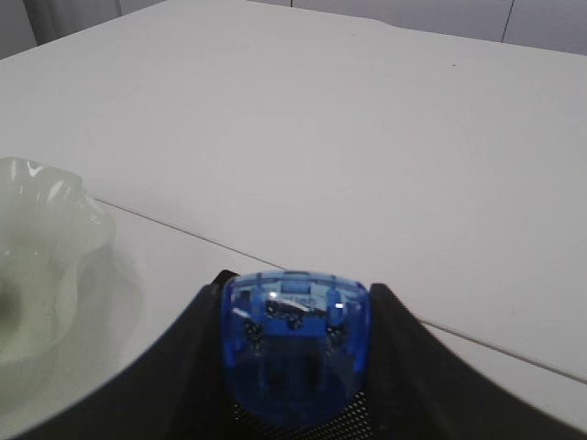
Operator: Is the spot at pixel (x=1, y=225) nearer than 0.63 m to the camera or not?
Robot: yep
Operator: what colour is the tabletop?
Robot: white or pale grey
Operator: Kindly provide the distance between the spot at pixel (x=29, y=28) and the spot at (x=295, y=344). In m, please.
Robot: 1.340
Operator: In this image, which is closer: the spot at pixel (x=353, y=16) or the spot at (x=295, y=344)?
Robot: spot at (x=295, y=344)
Operator: Does the spot at pixel (x=209, y=186) fall at a range of less than 0.3 m from the camera?
Robot: nope
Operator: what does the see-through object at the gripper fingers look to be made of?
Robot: translucent plastic, by the look of it
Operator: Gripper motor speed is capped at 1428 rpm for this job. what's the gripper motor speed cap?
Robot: The cap is 1428 rpm.
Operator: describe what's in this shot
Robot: A small see-through object sits at the dark gripper fingers over a plain table, with a wavy-rimmed bowl partly in view on the left.
